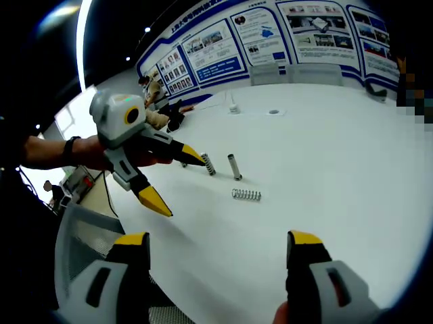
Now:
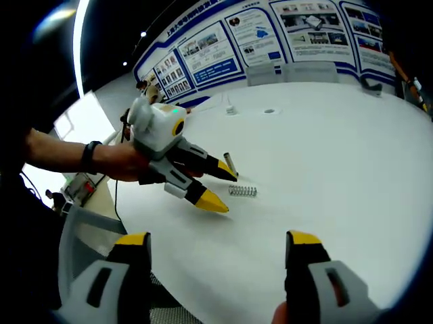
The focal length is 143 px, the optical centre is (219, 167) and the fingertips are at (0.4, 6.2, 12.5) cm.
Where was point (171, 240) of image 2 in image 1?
[170, 241]
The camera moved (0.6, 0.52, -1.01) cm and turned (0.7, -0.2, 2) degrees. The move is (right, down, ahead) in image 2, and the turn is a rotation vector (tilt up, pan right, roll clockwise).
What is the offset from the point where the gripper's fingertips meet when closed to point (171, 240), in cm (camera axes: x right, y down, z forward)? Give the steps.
Match in image 1: (170, 241)
Lens distortion: too large to triangulate
Estimated depth ≈ 22.7 cm
Right of the camera ≈ -8.8 cm
Down from the camera ≈ 13.6 cm
From the fingertips = (right, down, depth) - fingertips = (-8.8, 13.6, 22.7) - (0.4, 6.2, 12.5) = (-9.2, 7.4, 10.2) cm
Between the fingers? no
